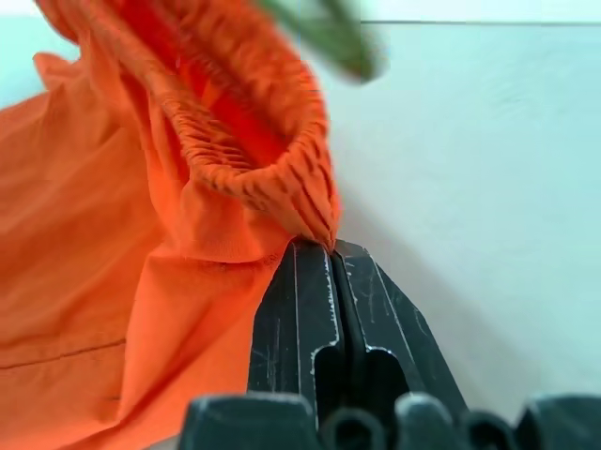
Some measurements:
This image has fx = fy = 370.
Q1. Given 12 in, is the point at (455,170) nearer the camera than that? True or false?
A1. true

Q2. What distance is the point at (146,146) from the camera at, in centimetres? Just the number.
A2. 17.6

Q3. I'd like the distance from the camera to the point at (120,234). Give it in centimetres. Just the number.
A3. 17.5

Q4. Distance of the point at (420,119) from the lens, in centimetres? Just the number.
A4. 21.4

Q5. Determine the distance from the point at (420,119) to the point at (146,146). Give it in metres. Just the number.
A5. 0.149

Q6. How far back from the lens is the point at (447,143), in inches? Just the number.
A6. 7.8

